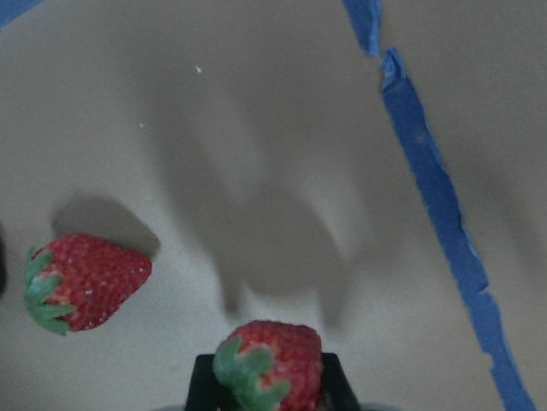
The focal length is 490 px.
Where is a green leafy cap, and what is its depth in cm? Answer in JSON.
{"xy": [40, 288], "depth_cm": 14.5}
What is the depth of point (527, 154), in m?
0.145
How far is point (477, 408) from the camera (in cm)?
17.5
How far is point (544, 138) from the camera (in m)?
0.143
